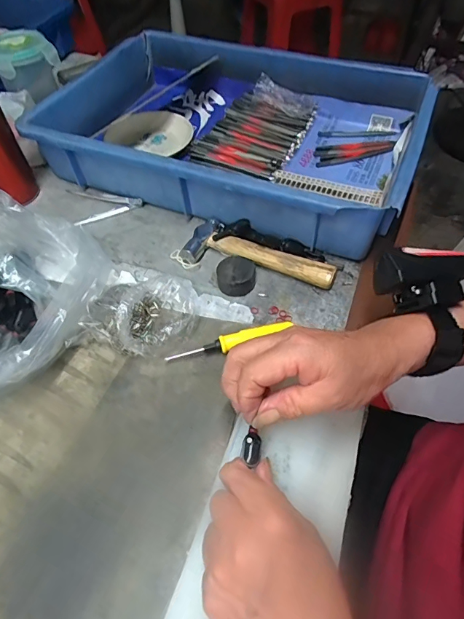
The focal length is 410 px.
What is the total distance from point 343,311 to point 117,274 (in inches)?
9.30

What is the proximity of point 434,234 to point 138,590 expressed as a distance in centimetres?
139.2

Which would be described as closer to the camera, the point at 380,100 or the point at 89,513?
the point at 89,513

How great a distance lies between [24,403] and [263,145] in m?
0.406

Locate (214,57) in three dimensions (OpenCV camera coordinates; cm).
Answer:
(-2.5, -36.1, 58.6)

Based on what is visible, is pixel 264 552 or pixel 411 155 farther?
pixel 411 155

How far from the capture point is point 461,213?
146.4 centimetres

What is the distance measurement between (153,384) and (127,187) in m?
0.259

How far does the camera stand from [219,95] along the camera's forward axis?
63.5 cm

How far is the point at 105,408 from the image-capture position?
341 millimetres

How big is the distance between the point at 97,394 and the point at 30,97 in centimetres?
43.6

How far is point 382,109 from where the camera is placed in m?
0.555

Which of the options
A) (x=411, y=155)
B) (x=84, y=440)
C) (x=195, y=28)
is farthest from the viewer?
(x=195, y=28)

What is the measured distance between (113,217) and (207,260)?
0.451 ft

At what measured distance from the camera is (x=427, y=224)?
1377 mm

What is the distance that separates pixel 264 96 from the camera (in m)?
0.571

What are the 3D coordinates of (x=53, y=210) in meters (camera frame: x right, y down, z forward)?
(-0.213, -0.118, 0.487)

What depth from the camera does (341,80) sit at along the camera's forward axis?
553mm

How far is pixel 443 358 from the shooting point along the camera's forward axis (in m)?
0.288

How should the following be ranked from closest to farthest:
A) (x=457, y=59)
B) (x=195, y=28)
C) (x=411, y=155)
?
(x=411, y=155)
(x=457, y=59)
(x=195, y=28)

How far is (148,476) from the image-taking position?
30.8 centimetres

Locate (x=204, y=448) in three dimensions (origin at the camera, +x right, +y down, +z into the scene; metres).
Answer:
(-0.022, 0.108, 0.318)

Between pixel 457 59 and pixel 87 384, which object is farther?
pixel 457 59
